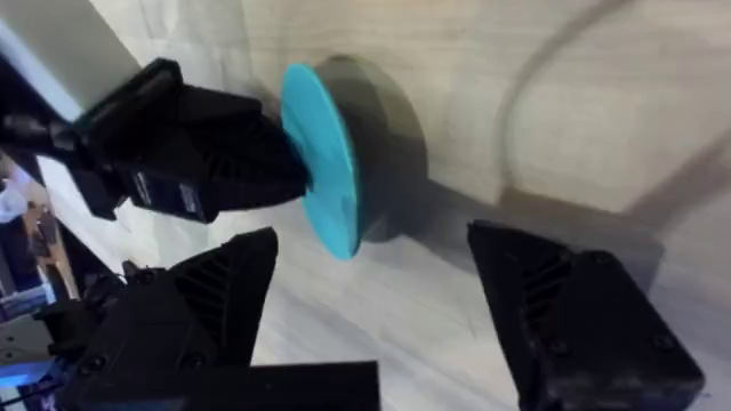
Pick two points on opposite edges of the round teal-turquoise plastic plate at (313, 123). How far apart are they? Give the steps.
Real size ≈ 10.7 cm
Edges: (298, 64), (349, 257)
Size in pixels = √((349 − 298)² + (257 − 64)²) = 200 px
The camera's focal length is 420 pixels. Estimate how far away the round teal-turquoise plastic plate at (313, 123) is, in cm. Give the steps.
Depth = focal length × real size ÷ size in pixels = 420 × 10.7 ÷ 200 = 22.5 cm
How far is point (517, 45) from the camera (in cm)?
17.4
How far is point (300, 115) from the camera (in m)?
0.25
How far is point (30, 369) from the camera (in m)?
0.46
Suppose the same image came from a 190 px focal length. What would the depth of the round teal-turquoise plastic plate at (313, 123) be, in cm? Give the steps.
Depth = focal length × real size ÷ size in pixels = 190 × 10.7 ÷ 200 = 10.2 cm
